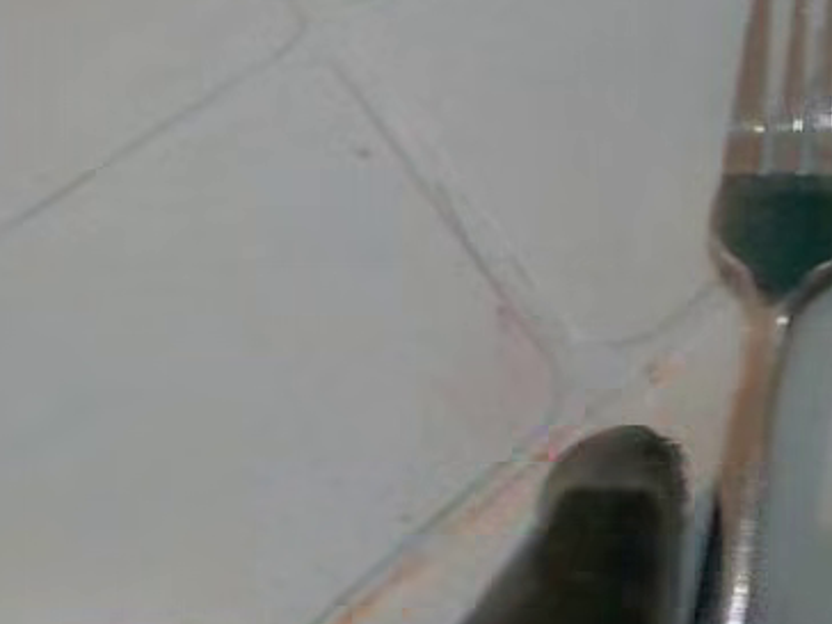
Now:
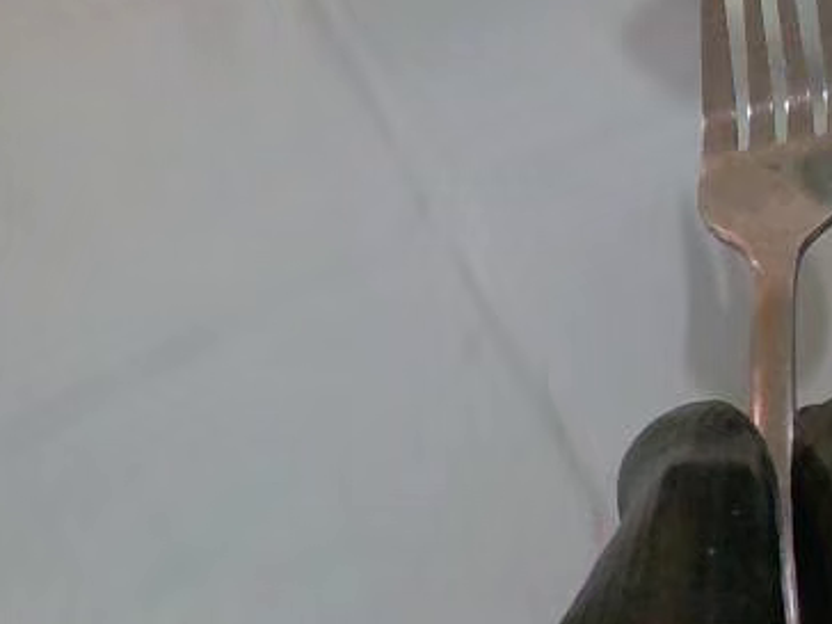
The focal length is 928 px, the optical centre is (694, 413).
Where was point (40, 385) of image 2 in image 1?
out of view
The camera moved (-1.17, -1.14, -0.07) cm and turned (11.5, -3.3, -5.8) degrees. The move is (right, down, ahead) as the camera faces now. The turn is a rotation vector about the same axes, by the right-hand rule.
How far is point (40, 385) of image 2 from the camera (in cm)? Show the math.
Match in image 1: out of view, so can't triangulate
Depth ≈ 16.4 cm
